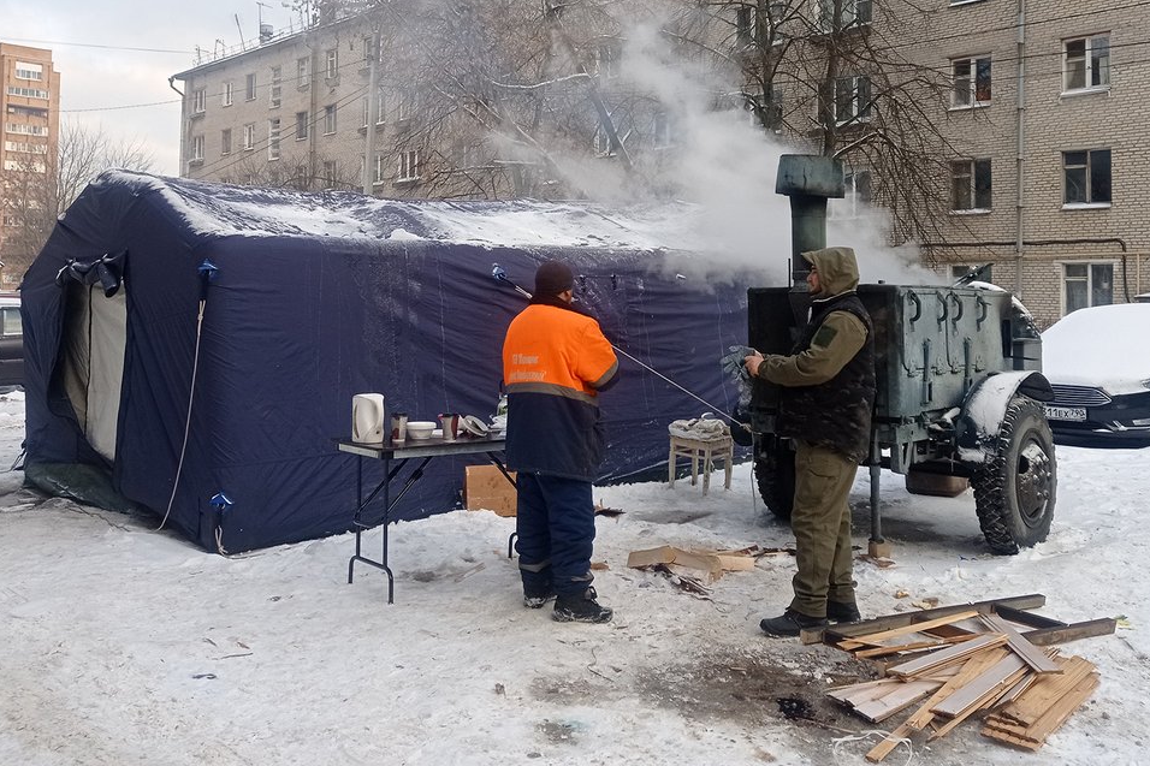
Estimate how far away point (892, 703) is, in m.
3.98
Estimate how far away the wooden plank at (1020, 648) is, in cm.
440.2
